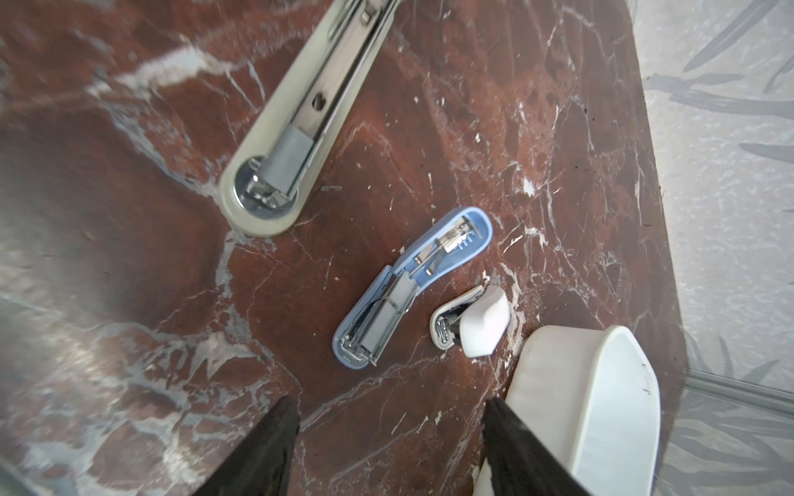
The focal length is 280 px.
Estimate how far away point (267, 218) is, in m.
0.132
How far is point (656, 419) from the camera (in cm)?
26.7
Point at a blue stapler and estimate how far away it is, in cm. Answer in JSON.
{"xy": [461, 234], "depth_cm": 16.0}
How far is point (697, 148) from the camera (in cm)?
45.7
